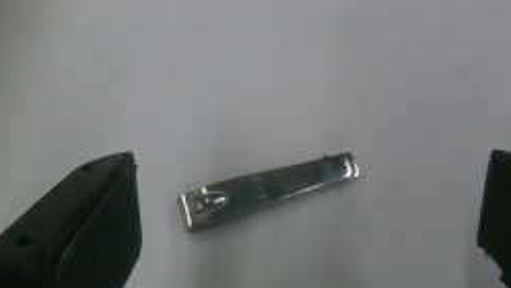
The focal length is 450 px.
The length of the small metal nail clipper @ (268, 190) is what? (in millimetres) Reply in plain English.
Maybe 59 millimeters.
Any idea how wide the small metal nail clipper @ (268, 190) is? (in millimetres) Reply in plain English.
Around 11 millimeters across.
